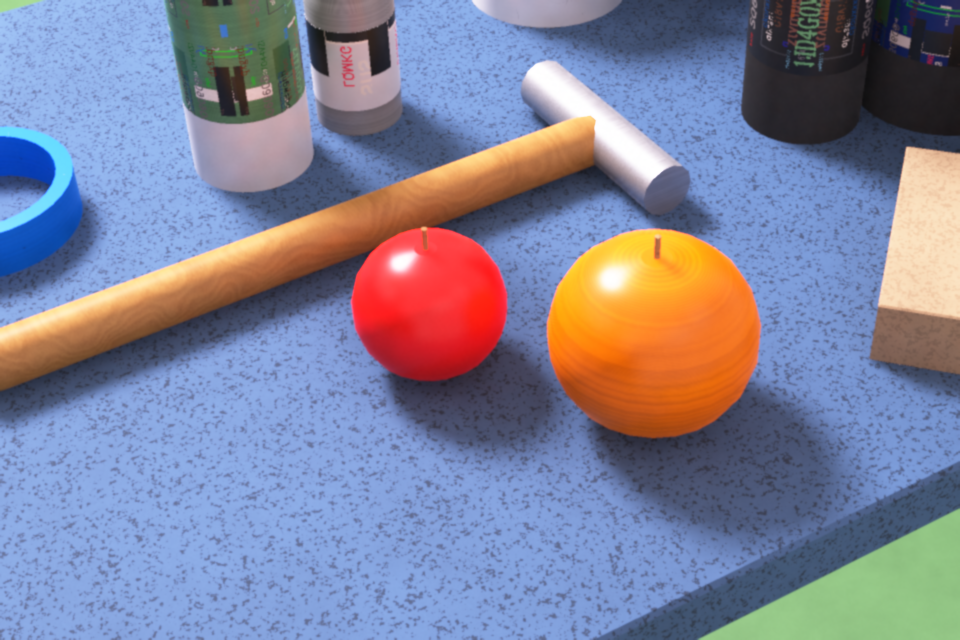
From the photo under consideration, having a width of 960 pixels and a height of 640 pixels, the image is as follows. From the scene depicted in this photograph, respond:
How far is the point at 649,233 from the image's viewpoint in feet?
2.05

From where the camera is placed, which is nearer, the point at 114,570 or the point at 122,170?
the point at 114,570

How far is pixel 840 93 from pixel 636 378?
0.25 meters

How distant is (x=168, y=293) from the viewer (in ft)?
2.26

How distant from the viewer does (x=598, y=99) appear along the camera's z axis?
0.79 m

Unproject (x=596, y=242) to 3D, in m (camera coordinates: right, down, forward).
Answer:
(0.054, -0.036, 0.740)

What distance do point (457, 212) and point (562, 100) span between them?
0.291 feet

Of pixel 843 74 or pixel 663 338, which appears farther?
pixel 843 74

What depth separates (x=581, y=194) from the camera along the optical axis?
76.9 cm

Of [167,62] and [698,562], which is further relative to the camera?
[167,62]

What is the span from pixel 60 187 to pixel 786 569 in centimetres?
37.8

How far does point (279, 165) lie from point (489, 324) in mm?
182

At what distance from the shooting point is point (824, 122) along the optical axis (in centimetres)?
78.6

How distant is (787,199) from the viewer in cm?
76.0

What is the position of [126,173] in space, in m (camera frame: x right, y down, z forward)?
(-0.177, -0.073, 0.796)

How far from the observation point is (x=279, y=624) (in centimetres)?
57.8

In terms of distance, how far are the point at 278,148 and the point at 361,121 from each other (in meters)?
0.06

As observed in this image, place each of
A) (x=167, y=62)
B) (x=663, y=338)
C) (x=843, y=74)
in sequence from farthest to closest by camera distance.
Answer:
1. (x=167, y=62)
2. (x=843, y=74)
3. (x=663, y=338)

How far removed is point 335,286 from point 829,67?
26.0 cm

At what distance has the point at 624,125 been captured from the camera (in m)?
0.77

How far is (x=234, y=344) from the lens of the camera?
0.69 metres

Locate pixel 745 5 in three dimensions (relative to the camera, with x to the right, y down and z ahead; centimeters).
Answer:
(15.0, -17.7, 89.8)

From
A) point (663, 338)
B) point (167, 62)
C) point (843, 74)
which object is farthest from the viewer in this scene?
point (167, 62)
